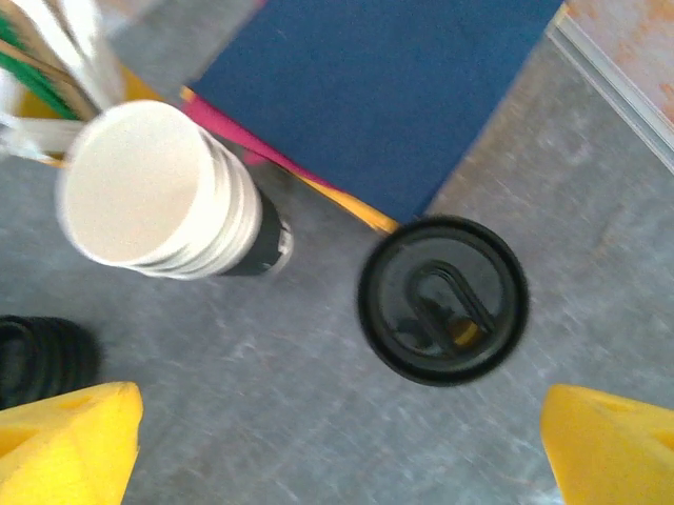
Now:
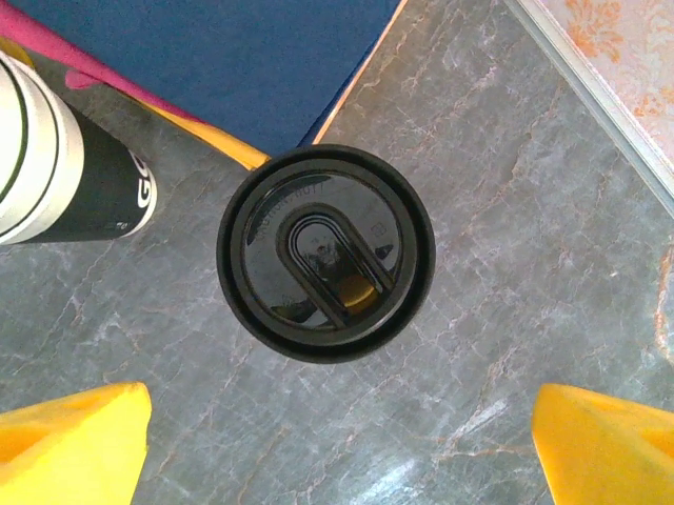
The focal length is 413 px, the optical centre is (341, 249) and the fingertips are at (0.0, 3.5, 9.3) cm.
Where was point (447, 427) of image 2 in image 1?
[534, 471]
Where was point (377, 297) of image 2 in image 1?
[481, 335]
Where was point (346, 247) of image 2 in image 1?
[457, 294]
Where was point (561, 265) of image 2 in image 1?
[655, 328]
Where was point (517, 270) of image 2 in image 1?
[609, 330]
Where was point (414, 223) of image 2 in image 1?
[514, 281]
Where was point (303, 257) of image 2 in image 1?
[423, 298]
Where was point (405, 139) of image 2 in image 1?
[503, 206]
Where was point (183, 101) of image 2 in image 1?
[329, 176]
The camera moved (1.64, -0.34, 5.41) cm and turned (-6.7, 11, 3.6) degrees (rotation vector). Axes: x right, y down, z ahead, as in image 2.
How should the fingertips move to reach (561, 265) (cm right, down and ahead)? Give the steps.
Same point in image 1: (655, 328)
Lens distortion: small, but there's too little parallax to triangulate reliably
Depth ≈ 27.2 cm
Right of the camera ≈ 14.7 cm
Down from the camera ≈ 1.1 cm
Offset = (right, down, depth) - fingertips = (14.7, 1.1, 27.2) - (0.0, 3.5, 9.3) = (14.7, -2.4, 17.9) cm
Between the fingers? no
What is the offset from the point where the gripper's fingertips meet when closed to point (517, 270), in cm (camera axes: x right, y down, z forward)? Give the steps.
Same point in image 1: (609, 330)
Lens distortion: small, but there's too little parallax to triangulate reliably
Depth ≈ 27.3 cm
Right of the camera = (x - centre x) × depth / focal length = (517 - 341) × 27.3 / 413 = 11.6 cm
Down from the camera = (y - centre y) × depth / focal length = (270 - 249) × 27.3 / 413 = 1.4 cm
Offset = (right, down, depth) - fingertips = (11.6, 1.4, 27.3) - (0.0, 3.5, 9.3) = (11.6, -2.1, 18.0) cm
Between the fingers? no
